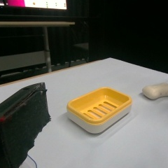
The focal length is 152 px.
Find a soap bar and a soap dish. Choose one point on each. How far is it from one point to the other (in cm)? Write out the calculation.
Soap bar: pixel (159, 90), depth ≈ 40.8 cm
Soap dish: pixel (100, 108), depth ≈ 34.5 cm
Difference across the image ≈ 16.1 cm
Depth difference = 40.8 - 34.5 = 6.3 cm
Distance = sqrt(difference across the image^2 + depth difference^2) = sqrt(16.1^2 + 6.3^2) = 17.3 cm
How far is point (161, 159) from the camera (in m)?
0.238
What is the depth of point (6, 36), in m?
1.807
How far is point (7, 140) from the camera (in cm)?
5.8
